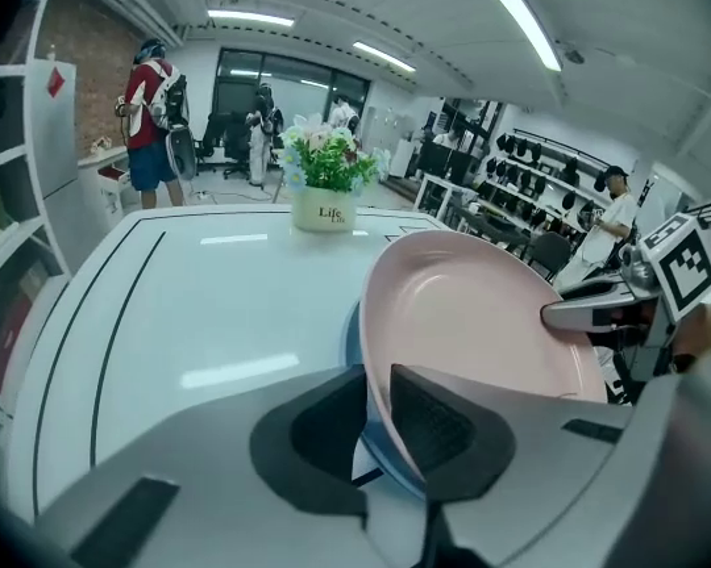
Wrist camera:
how far is it point (x=240, y=216) to point (x=298, y=140)
(in metres) No need to be exact. 0.2 m
Could you estimate how far point (x=298, y=140) is from the camera in metres? No need to be exact. 0.2 m
What distance separates point (x=316, y=183) from the camera in metres? No need to be exact. 0.3 m
How far would I have to move to get from point (x=277, y=121) to point (x=242, y=134) in a straight line in metres? No need to be exact. 0.8 m
Is point (x=256, y=155) less than 1 m away from where the picture was taken? Write 1 for yes and 0 for no. 0
Range to point (x=518, y=180) in metres? No need to be exact. 2.2 m
I wonder if point (x=240, y=216) is further away from the camera than point (x=242, y=134). Write 1 for yes and 0 for no. 0
